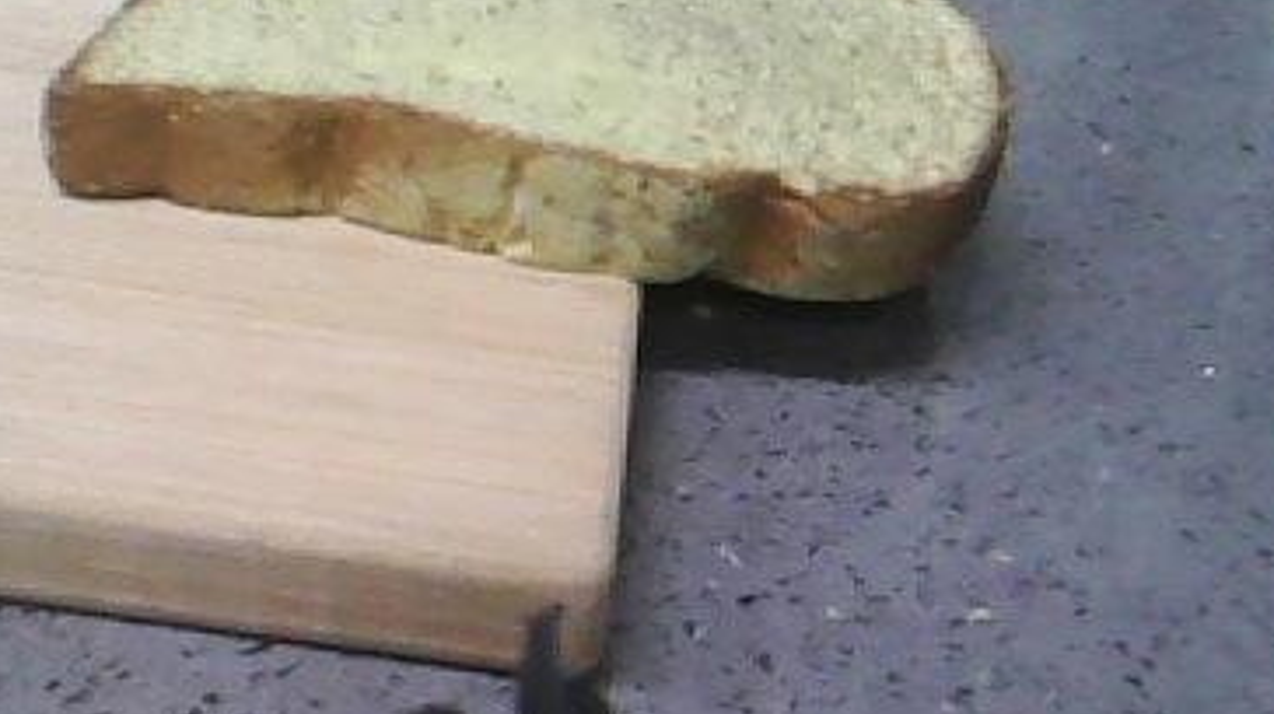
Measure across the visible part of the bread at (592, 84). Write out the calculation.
Physical span ≈ 14.2 cm
Endpoints: (120, 12), (1003, 147)
Span in the image = √((1003 − 120)² + (147 − 12)²) = 893 px
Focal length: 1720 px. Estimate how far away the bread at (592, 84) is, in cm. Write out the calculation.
Depth = focal length × physical span ÷ span in the image = 1720 × 14.2 ÷ 893 = 27.4 cm
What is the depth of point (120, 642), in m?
0.204
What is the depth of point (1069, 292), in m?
0.297
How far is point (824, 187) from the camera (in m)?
0.252
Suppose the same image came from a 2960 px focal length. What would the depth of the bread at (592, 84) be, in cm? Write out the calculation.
Depth = focal length × physical span ÷ span in the image = 2960 × 14.2 ÷ 893 = 47.1 cm
